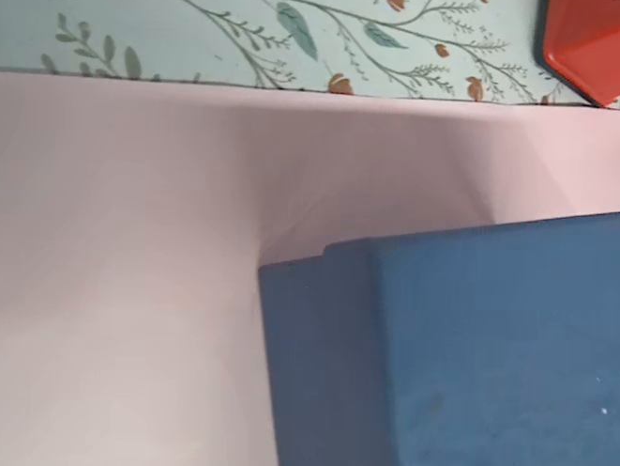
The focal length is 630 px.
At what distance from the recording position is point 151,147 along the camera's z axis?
0.224 meters

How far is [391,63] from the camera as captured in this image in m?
0.277

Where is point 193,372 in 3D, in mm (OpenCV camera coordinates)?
(-36, 43, 222)

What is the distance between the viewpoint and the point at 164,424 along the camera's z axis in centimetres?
21.7

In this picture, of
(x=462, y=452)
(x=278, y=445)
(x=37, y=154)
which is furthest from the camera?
(x=278, y=445)

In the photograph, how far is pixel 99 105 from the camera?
21.8cm

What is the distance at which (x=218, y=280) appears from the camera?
229 millimetres

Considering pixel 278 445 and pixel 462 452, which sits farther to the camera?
pixel 278 445

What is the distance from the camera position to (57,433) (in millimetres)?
203

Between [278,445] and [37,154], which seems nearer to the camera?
[37,154]

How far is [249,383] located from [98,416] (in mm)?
47

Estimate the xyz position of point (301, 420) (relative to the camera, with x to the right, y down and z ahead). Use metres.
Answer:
(-0.001, 0.058, 0.213)

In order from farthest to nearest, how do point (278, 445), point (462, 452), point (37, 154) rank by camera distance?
point (278, 445), point (37, 154), point (462, 452)

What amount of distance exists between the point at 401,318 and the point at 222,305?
79 mm

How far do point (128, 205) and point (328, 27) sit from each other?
0.104 metres

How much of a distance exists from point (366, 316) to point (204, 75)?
10.8 cm

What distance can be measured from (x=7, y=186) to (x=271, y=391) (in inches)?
3.94

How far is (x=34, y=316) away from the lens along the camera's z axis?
0.668ft

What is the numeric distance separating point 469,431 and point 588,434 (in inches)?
2.26

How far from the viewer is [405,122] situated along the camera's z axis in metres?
0.277

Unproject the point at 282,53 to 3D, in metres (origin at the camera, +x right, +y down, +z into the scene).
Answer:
(-0.008, -0.064, 0.251)

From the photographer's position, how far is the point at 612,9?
0.289 m
